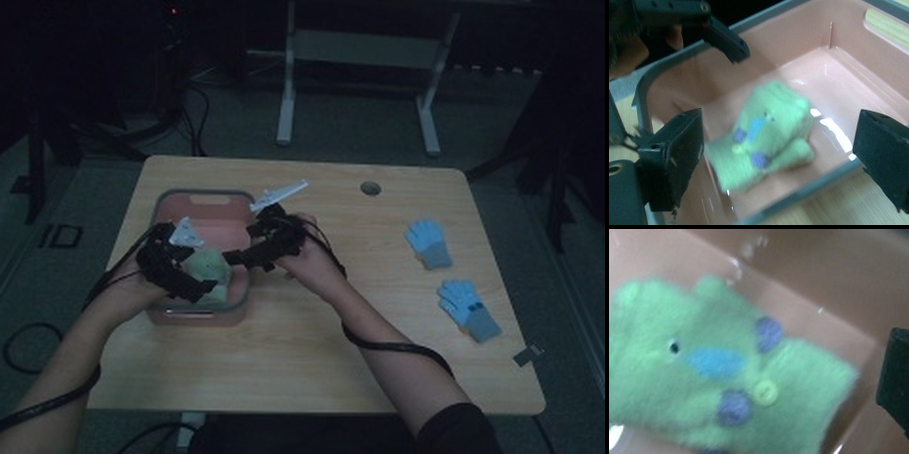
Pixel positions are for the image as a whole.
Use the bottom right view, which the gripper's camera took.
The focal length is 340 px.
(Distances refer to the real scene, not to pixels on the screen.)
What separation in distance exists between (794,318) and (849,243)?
62 mm

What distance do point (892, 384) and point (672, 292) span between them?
99 mm

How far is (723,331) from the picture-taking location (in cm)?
14.9

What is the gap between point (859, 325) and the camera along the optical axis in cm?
19.6

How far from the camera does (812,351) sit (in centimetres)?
15.7

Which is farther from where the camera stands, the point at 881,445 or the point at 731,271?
the point at 731,271

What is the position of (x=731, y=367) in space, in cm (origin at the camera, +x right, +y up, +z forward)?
(-1.2, -1.1, 14.7)

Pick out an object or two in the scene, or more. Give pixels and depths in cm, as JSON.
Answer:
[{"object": "glove", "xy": [717, 378], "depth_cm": 14.4}]

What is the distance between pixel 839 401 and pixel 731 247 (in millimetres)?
111

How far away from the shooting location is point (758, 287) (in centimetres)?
20.9

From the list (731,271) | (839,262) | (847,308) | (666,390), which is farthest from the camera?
(731,271)

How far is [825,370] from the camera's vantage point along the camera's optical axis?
15.2cm

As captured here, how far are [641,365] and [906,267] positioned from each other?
11.4 cm

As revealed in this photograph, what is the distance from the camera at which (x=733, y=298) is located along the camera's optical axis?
0.562 ft

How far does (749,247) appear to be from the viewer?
0.642ft

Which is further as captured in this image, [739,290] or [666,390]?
[739,290]

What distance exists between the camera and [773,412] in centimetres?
14.8

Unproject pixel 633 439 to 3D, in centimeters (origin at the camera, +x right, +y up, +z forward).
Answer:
(-6.9, -5.4, 18.0)
